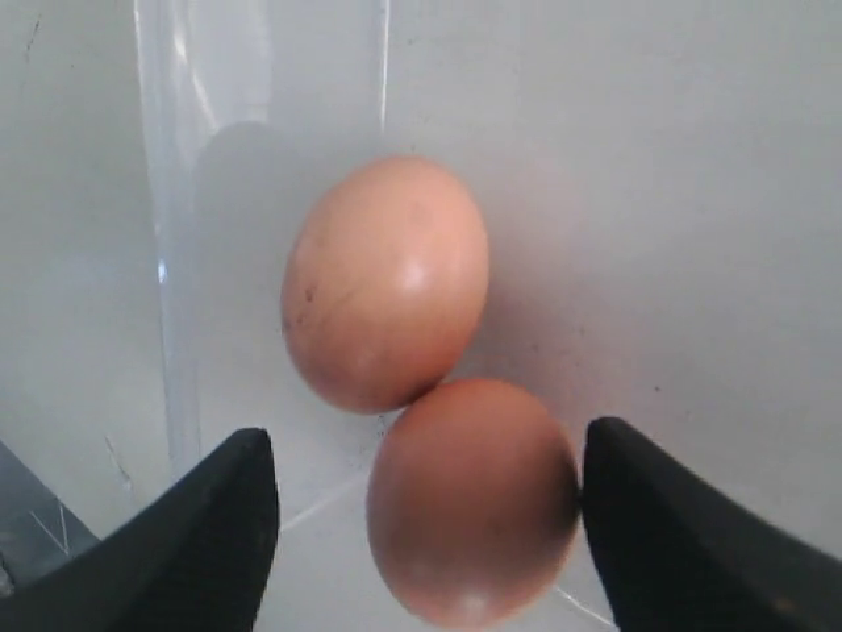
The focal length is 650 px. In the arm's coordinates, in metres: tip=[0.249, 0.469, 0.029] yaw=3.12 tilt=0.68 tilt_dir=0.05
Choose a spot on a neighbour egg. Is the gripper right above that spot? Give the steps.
Neighbour egg: pixel (384, 285)
Where the gripper would land: (427, 472)
Offset right in the picture ≈ -0.015 m
Offset up in the picture ≈ 0.032 m
Picture right, in the arm's axes = (cos(yaw), sin(yaw)) = (cos(3.12), sin(3.12)) = (-1.000, 0.022)
Picture up, in the arm's axes = (-sin(yaw), cos(yaw)) = (-0.022, -1.000)
Move = offset right · picture right + offset up · picture up = -0.015 · (-1.000, 0.022) + 0.032 · (-0.022, -1.000) = (0.014, -0.032) m
New position = tip + move = (0.249, 0.469) + (0.014, -0.032) = (0.263, 0.437) m
Length of the move = √(0.014² + (-0.032)²) = 0.035 m
Lined up (within 0.02 m)? 0.035 ≥ 0.02, so no
